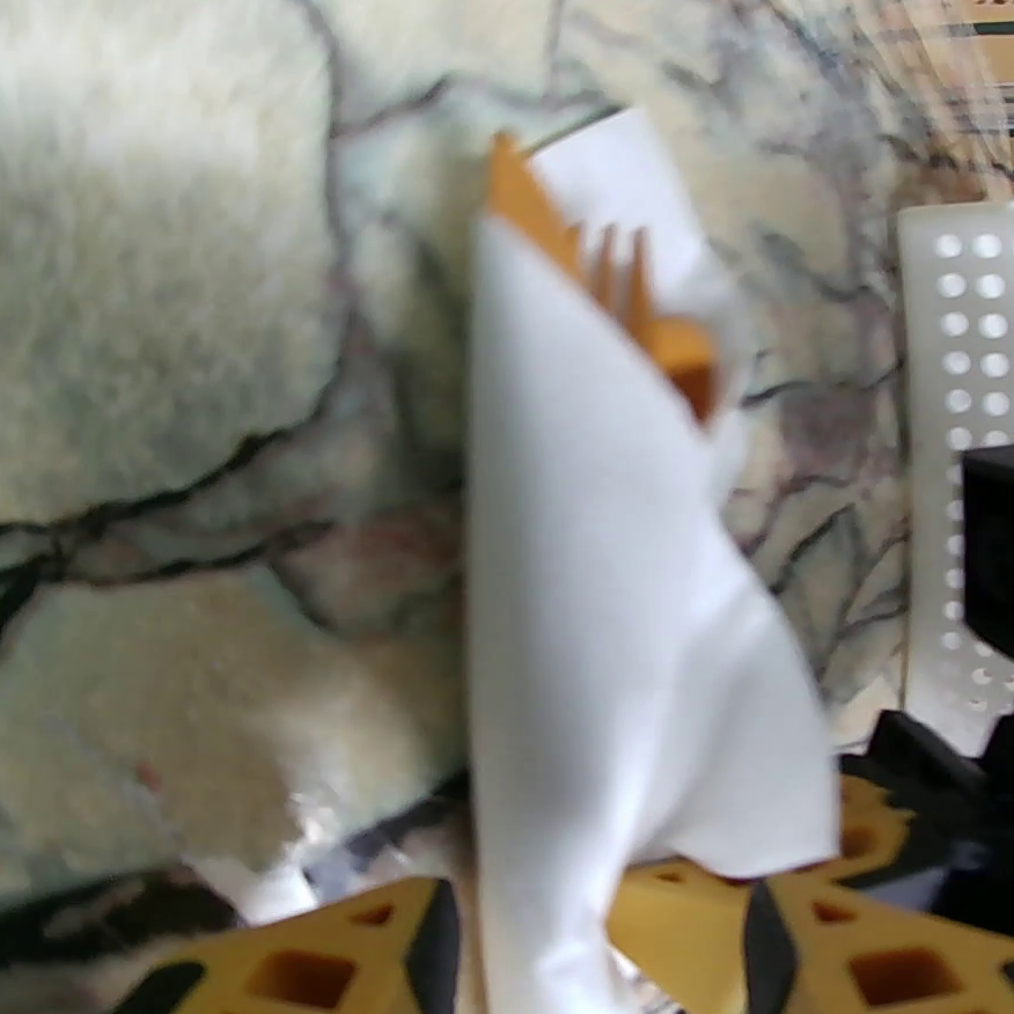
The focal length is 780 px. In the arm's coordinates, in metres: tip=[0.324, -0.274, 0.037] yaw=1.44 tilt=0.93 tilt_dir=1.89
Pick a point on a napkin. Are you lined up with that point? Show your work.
Napkin: at (644, 705)
Going straight down, the gripper lands at: (411, 812)
Error right in the image ~ 0.024 m
Error up in the image ~ 0.017 m
Image right, in the arm's axes = (cos(yaw), sin(yaw)) = (cos(1.44), sin(1.44)) = (0.130, 0.991)
Image up, in the arm's axes = (-sin(yaw), cos(yaw)) = (-0.991, 0.130)
Move = error right * image right + error up * image up = 0.024 * (0.130, 0.991) + 0.017 * (-0.991, 0.130) = (-0.014, 0.026) m
New position = tip + move = (0.324, -0.274) + (-0.014, 0.026) = (0.310, -0.248) m
Distance to move = sqrt((-0.014)**2 + 0.026**2) = 0.030 m
Lined up (within 0.02 m)? 0.030 >= 0.02, so no
